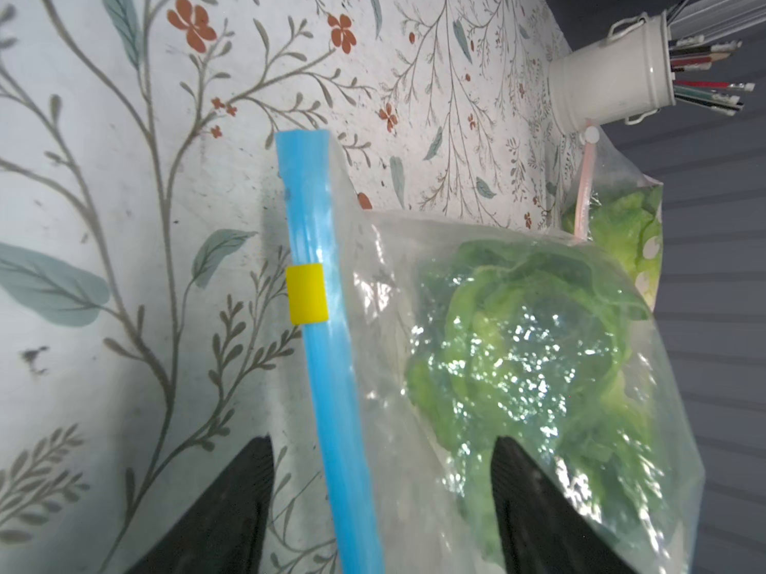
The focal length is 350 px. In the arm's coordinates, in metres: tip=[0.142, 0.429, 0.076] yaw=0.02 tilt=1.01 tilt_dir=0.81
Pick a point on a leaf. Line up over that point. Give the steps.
Leaf: pixel (226, 241)
Going straight down, the gripper lands at: (274, 419)
Error right in the picture ≈ -0.026 m
Error up in the picture ≈ 0.062 m
Picture right, in the arm's axes = (cos(yaw), sin(yaw)) = (cos(0.02), sin(0.02)) = (1.000, 0.020)
Picture up, in the arm's axes = (-sin(yaw), cos(yaw)) = (-0.020, 1.000)
Move = error right * picture right + error up * picture up = -0.026 * (1.000, 0.020) + 0.062 * (-0.020, 1.000) = (-0.027, 0.061) m
Target = tip + move = (0.142, 0.429) + (-0.027, 0.061) = (0.115, 0.490) m
Length of the move = sqrt((-0.027)^2 + 0.061^2) = 0.067 m
Lined up before moving (within 0.02 m)? 0.067 >= 0.02, so no
